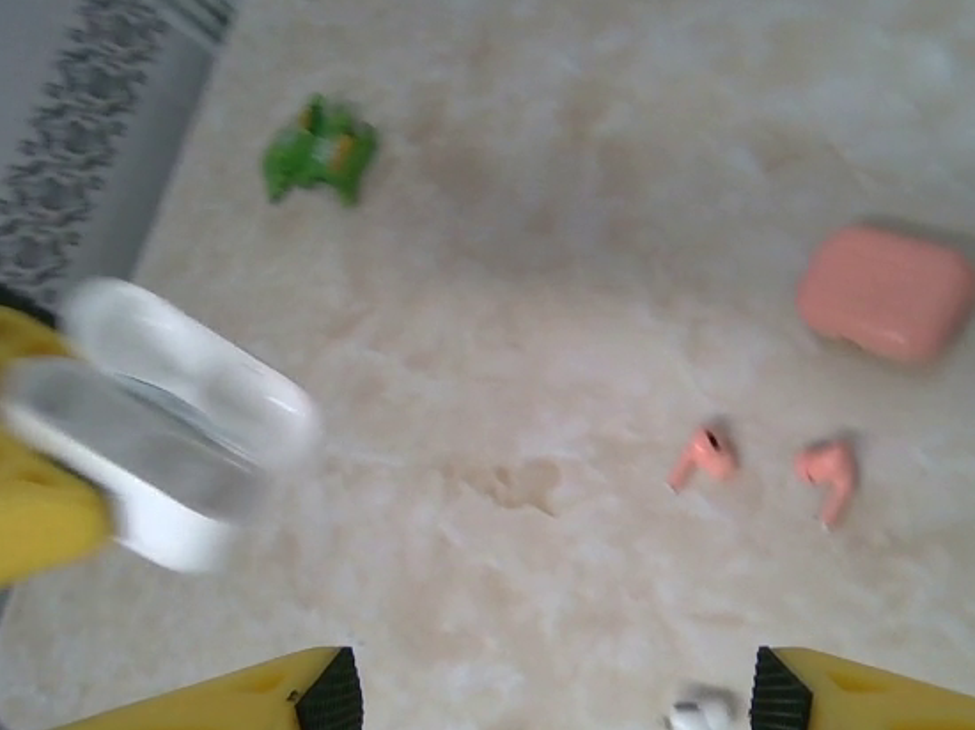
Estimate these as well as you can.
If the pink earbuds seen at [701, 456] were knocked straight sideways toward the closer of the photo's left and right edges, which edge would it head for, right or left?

right

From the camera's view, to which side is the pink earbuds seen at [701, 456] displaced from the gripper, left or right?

right

